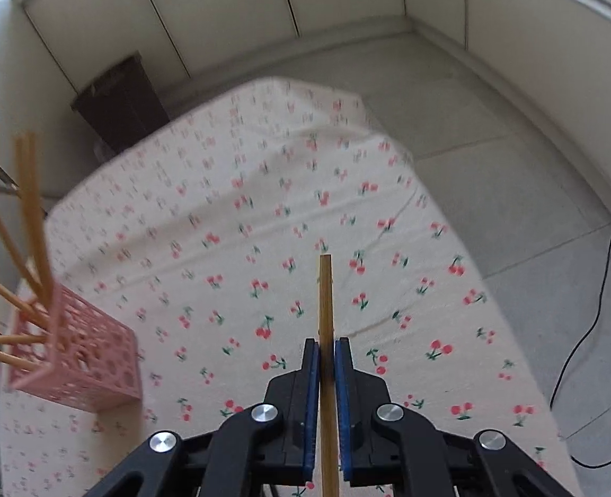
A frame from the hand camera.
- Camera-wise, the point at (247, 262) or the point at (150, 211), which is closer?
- the point at (247, 262)
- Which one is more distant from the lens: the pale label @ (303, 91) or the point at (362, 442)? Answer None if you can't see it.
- None
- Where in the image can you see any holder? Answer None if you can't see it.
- (79, 355)
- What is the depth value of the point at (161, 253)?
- approx. 30.8 cm
